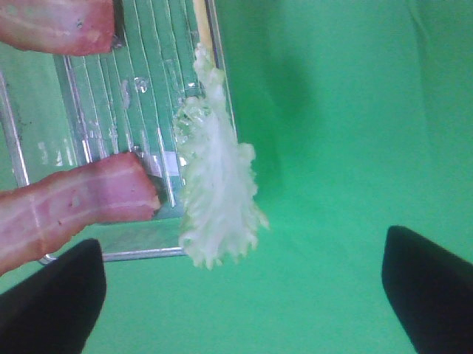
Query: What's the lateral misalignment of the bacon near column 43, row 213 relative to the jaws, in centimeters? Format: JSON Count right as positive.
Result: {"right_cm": -11.5}
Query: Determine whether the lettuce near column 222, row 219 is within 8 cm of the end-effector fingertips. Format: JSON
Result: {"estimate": true}
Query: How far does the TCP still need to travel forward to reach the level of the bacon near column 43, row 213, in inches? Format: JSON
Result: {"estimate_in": 4.0}
